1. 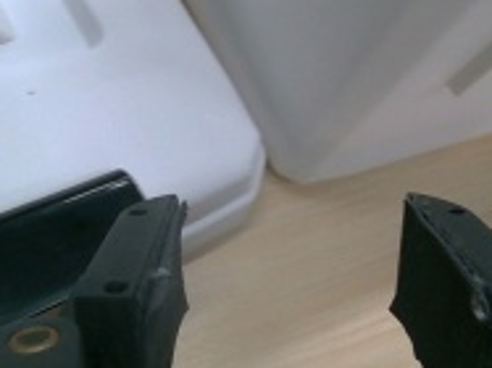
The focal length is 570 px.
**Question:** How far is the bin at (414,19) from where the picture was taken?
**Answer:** 0.134 m

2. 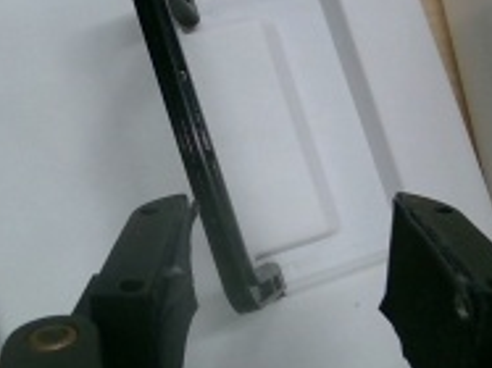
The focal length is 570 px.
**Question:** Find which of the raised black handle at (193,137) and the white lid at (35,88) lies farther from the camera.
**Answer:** the white lid

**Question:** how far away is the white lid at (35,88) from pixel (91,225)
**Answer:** 0.047 m

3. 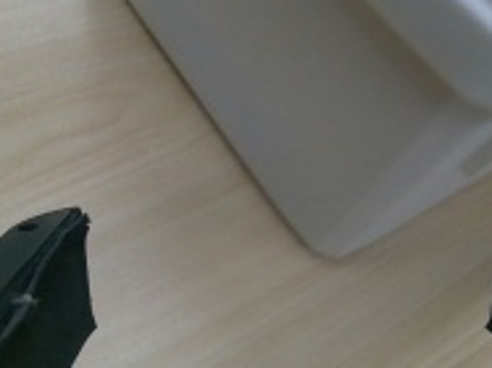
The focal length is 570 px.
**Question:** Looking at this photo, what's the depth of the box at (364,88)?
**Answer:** 0.167 m

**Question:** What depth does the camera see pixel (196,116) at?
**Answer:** 0.256 m

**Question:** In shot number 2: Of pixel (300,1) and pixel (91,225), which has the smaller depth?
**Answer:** pixel (91,225)

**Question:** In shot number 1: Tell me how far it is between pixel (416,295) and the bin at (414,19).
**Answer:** 0.070 m

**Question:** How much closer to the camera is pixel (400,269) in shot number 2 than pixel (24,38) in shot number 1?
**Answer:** 0.077 m

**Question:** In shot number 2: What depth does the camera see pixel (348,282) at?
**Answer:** 0.193 m

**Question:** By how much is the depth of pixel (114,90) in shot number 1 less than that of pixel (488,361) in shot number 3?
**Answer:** 0.061 m

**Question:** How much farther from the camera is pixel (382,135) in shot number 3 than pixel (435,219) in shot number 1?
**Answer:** 0.076 m

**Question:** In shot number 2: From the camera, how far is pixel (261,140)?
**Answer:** 0.197 m

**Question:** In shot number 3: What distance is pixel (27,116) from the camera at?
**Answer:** 0.233 m

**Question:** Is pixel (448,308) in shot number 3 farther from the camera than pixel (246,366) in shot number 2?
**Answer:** yes

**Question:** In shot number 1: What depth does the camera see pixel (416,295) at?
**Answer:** 0.093 m

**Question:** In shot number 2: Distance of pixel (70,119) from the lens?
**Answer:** 0.183 m

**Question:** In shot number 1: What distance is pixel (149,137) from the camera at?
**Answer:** 0.171 m

